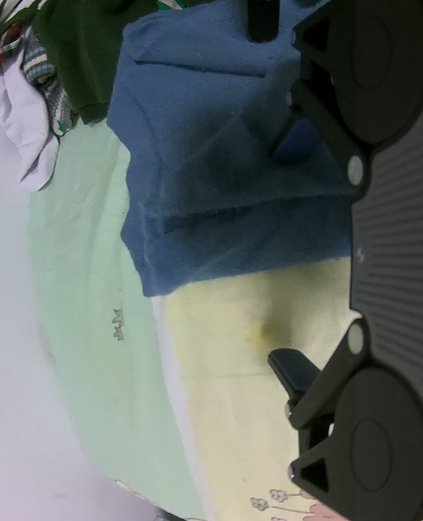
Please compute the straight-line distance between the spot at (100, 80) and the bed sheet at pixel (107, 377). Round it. 29 centimetres
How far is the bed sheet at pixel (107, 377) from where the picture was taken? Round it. 27 centimetres
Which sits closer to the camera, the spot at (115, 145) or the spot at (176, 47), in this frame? The spot at (176, 47)
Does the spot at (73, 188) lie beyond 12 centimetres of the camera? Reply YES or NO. YES
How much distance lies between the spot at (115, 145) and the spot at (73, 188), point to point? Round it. 8 centimetres
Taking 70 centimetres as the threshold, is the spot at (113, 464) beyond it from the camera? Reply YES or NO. NO
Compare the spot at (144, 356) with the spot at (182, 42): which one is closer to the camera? The spot at (182, 42)
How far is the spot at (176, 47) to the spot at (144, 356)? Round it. 24 centimetres
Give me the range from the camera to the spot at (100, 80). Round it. 20 centimetres
